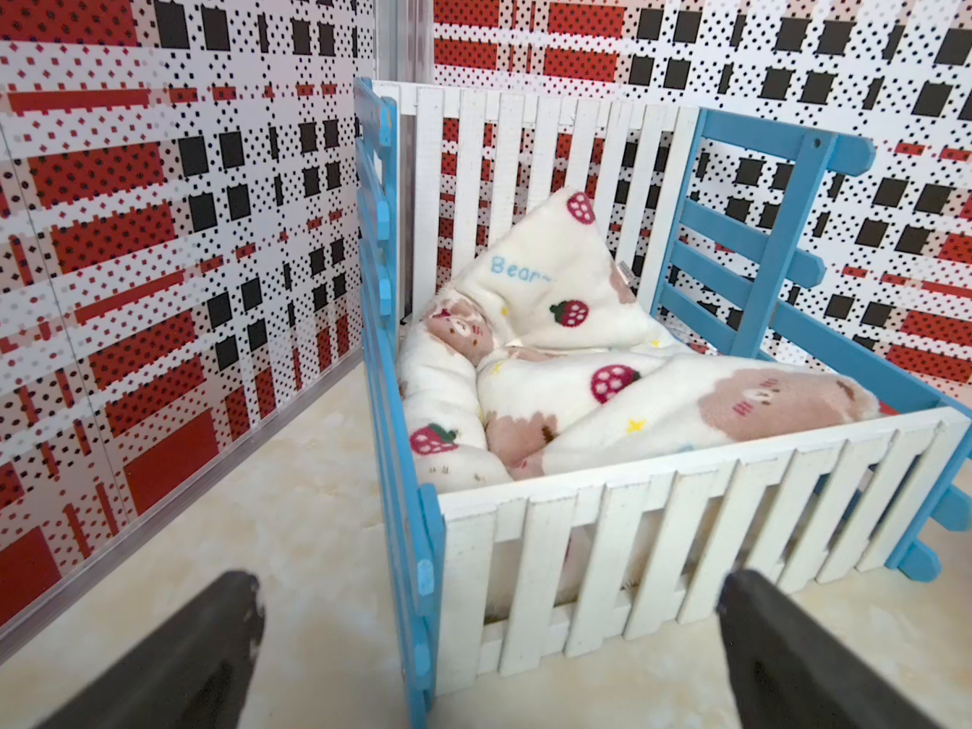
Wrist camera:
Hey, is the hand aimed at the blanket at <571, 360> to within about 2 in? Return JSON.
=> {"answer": false}
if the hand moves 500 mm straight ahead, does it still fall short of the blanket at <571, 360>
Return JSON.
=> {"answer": false}
